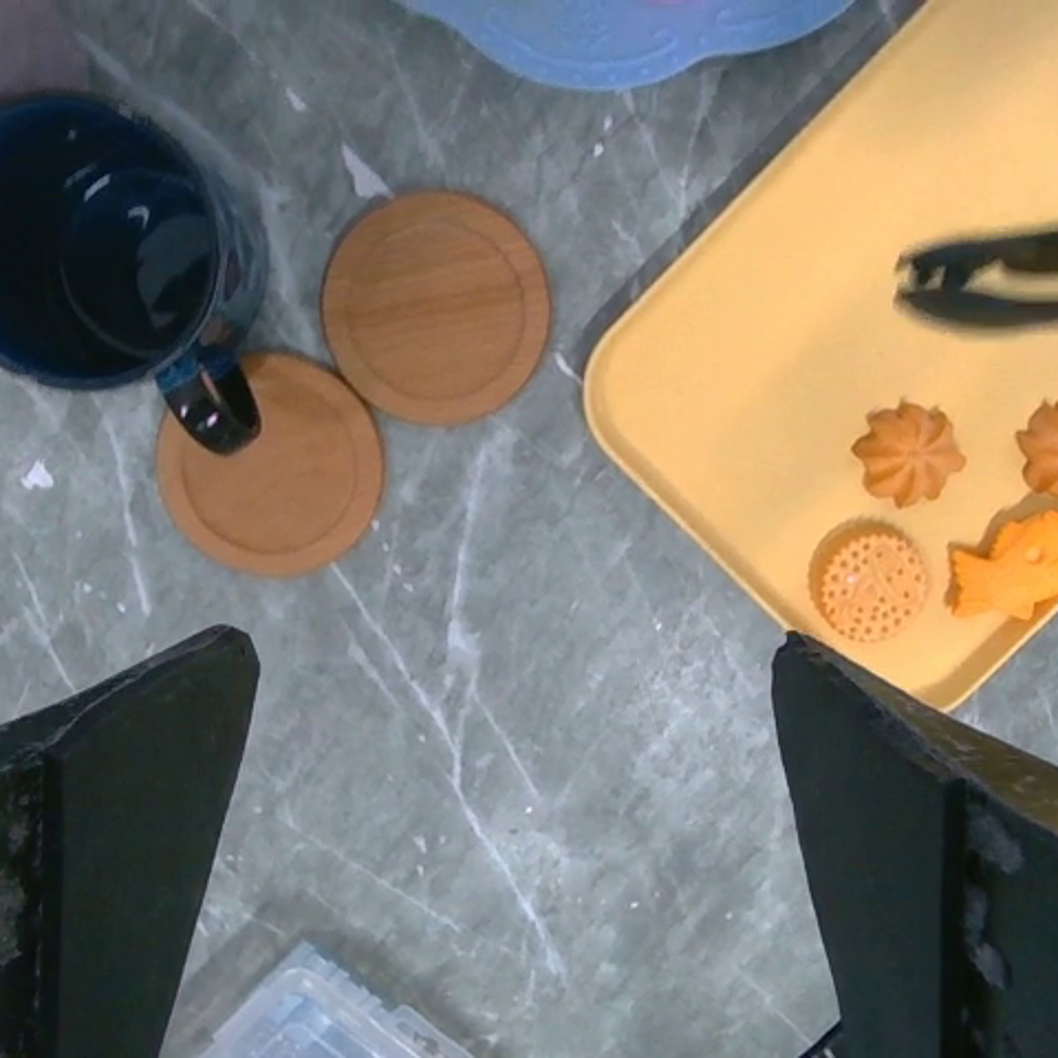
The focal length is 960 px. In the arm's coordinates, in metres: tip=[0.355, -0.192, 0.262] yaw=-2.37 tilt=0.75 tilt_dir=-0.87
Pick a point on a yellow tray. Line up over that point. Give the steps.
Yellow tray: at (1039, 111)
Spot straight below the gripper: (497, 496)
Error right in the image ≈ 0.216 m
Error up in the image ≈ 0.156 m
Image right, in the arm's axes = (cos(yaw), sin(yaw)) = (cos(-2.37), sin(-2.37)) = (-0.717, -0.697)
Image up, in the arm's axes = (-sin(yaw), cos(yaw)) = (0.697, -0.717)
Move = error right * image right + error up * image up = 0.216 * (-0.717, -0.697) + 0.156 * (0.697, -0.717) = (-0.046, -0.262) m
New position = tip + move = (0.355, -0.192) + (-0.046, -0.262) = (0.309, -0.454) m
Length of the move = sqrt((-0.046)^2 + (-0.262)^2) = 0.266 m
Lined up before the move (within 0.02 m)? 0.266 >= 0.02, so no
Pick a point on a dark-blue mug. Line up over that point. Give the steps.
Dark-blue mug: at (91, 241)
Spot straight below the gripper: (497, 496)
Error right in the image ≈ -0.156 m
Error up in the image ≈ 0.098 m
Image right, in the arm's axes = (cos(yaw), sin(yaw)) = (cos(-2.37), sin(-2.37)) = (-0.717, -0.697)
Image up, in the arm's axes = (-sin(yaw), cos(yaw)) = (0.697, -0.717)
Move = error right * image right + error up * image up = -0.156 * (-0.717, -0.697) + 0.098 * (0.697, -0.717) = (0.180, 0.038) m
New position = tip + move = (0.355, -0.192) + (0.180, 0.038) = (0.535, -0.154) m
Length of the move = sqrt(0.180^2 + 0.038^2) = 0.184 m
Lined up before the move (within 0.02 m)? 0.184 >= 0.02, so no
